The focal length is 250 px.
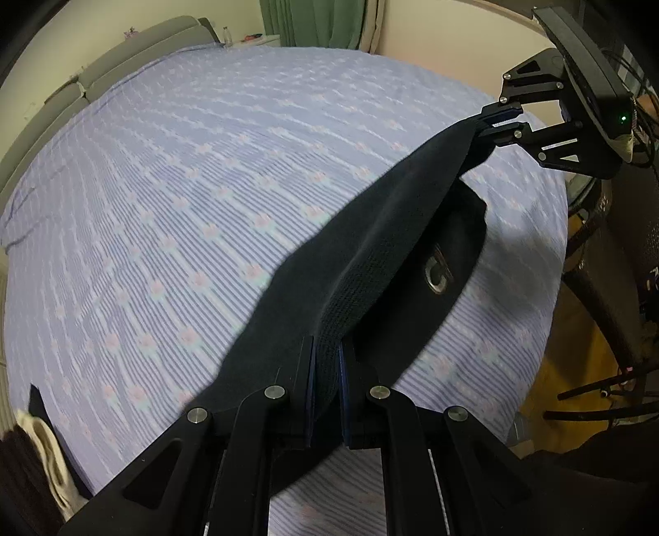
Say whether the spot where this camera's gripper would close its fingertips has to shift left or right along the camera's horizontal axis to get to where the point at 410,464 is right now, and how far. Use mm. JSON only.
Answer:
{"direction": "right", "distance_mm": 21}

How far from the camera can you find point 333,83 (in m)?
0.47

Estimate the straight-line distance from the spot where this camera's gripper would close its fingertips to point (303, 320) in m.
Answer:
0.09

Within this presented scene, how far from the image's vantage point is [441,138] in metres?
0.14

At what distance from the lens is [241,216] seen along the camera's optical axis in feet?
0.96

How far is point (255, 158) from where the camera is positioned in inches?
13.44

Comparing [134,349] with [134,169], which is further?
[134,169]

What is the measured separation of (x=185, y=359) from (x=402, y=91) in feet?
2.15

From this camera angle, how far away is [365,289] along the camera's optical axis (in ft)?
0.39

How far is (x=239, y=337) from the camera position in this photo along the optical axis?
0.23 m

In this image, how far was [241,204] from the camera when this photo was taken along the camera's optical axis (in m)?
0.30

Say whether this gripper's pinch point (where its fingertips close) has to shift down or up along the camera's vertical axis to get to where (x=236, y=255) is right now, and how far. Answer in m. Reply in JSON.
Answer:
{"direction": "up", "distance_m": 0.062}

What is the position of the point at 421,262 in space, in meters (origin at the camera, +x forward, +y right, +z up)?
(0.228, 0.091, 0.017)

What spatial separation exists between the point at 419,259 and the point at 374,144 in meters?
0.22

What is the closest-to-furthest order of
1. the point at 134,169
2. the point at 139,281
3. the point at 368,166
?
the point at 139,281 < the point at 368,166 < the point at 134,169

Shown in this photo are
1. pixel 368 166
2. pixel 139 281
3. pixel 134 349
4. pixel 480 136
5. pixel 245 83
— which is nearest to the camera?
pixel 480 136

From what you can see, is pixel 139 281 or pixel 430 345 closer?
pixel 430 345

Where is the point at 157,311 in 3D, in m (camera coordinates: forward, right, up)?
(0.247, -0.194, -0.036)

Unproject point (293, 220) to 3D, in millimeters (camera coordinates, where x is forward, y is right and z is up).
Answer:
(285, -37, 68)

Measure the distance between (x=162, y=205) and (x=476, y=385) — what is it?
47.4 centimetres

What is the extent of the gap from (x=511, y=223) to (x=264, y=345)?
364mm

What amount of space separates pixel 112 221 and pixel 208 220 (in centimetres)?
22.6

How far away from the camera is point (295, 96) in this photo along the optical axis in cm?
44.4

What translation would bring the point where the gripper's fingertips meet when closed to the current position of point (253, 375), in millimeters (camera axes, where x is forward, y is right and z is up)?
(73, -62, -48)

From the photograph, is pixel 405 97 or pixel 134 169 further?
pixel 405 97

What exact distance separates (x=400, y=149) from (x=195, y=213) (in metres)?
0.31

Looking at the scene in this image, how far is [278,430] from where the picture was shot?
64mm
